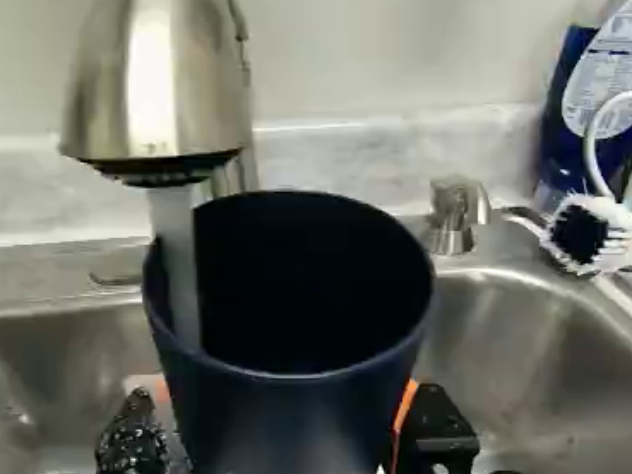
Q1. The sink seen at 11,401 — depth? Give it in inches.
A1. 14 inches.

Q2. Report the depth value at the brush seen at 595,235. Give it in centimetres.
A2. 31 centimetres.

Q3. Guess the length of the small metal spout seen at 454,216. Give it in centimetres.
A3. 7 centimetres.

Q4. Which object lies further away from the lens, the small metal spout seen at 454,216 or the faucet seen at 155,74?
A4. The small metal spout.

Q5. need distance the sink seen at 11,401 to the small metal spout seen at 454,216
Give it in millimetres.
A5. 418 millimetres.

